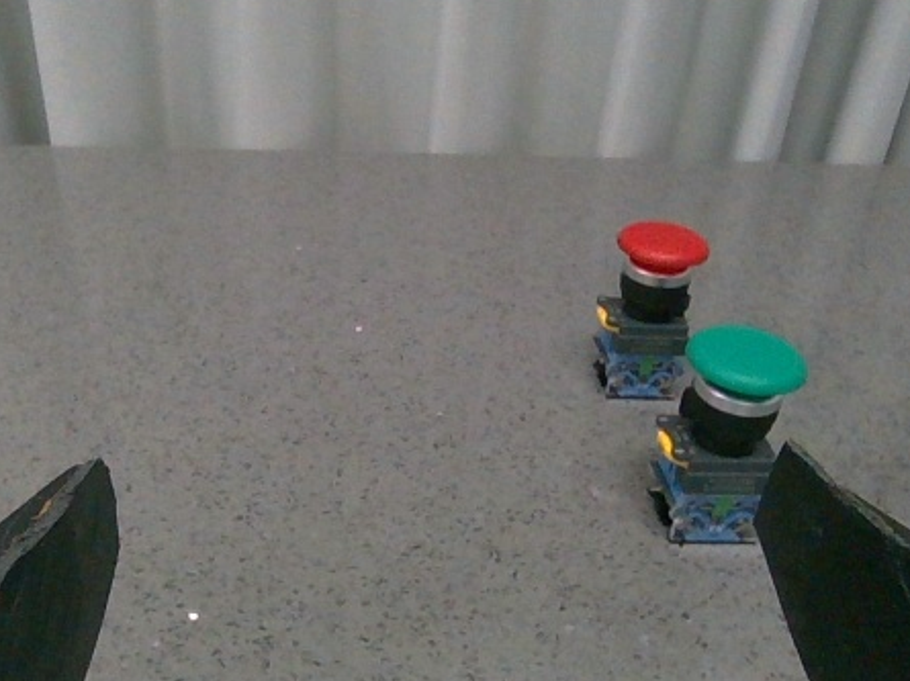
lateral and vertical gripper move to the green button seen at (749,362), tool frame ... right: 11.9 cm, down: 8.0 cm
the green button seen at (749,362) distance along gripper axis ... 14.0 cm
